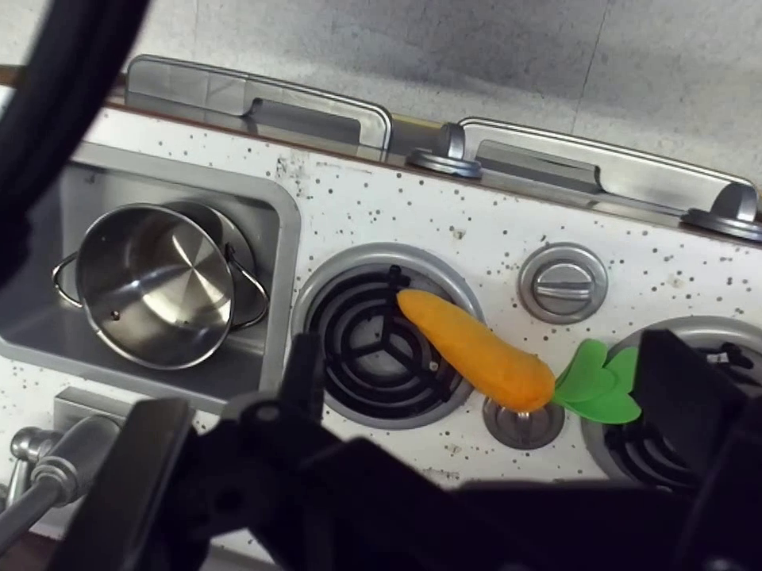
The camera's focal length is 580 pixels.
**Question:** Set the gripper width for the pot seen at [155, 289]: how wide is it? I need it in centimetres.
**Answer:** 12.4 centimetres

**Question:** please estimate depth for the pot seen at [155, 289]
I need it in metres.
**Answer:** 0.465 metres

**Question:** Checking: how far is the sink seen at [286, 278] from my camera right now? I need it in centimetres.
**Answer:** 40.7 centimetres

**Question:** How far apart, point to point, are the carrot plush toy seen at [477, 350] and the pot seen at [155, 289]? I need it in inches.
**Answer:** 10.5 inches

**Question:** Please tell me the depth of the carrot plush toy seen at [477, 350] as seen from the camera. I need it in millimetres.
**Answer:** 350 millimetres

